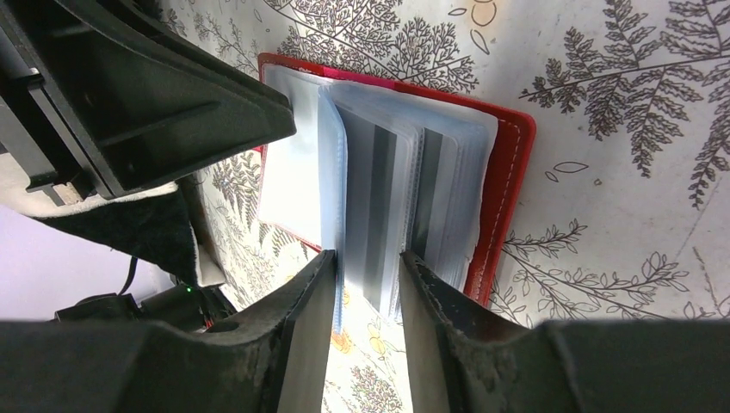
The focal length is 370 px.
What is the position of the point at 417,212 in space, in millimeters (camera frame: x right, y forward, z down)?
(18, 139, 1)

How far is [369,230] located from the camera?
0.524ft

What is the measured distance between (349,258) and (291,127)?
2.66 inches

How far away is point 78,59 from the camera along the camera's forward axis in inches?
5.35

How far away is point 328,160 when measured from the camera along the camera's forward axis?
165mm

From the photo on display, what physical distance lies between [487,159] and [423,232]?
36 millimetres

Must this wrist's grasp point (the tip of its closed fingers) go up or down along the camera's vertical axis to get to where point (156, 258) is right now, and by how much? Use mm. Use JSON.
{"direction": "down", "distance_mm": 28}

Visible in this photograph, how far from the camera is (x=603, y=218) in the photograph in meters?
0.108

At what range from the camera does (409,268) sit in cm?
11.8

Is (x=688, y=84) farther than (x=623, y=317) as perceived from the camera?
No

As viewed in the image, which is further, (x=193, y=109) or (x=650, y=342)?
(x=193, y=109)

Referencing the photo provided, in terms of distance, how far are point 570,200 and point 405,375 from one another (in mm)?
141

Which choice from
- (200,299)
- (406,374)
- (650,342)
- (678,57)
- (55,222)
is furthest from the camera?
(200,299)

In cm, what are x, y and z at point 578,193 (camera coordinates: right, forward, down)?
(6.3, 11.1, -0.5)

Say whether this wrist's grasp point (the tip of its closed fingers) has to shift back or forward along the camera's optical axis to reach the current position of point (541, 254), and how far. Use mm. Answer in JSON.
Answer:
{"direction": "back", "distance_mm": 24}

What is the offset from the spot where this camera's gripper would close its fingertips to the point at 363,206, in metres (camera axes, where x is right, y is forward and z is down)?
(-0.001, 0.009, -0.020)

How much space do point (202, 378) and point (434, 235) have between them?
0.349ft

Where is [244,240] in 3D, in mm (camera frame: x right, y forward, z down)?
(-107, 319, 25)

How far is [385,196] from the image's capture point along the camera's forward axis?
0.146m

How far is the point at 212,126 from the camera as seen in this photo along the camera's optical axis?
16.4 centimetres

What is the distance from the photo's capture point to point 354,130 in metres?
0.153

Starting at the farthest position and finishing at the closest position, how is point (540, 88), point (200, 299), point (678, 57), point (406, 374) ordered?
point (200, 299) > point (406, 374) > point (540, 88) > point (678, 57)

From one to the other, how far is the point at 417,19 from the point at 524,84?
0.046 meters

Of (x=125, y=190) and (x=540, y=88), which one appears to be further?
(x=125, y=190)

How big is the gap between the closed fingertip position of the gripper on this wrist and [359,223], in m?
0.019

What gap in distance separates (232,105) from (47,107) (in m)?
0.064

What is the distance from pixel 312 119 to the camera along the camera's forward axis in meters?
0.189
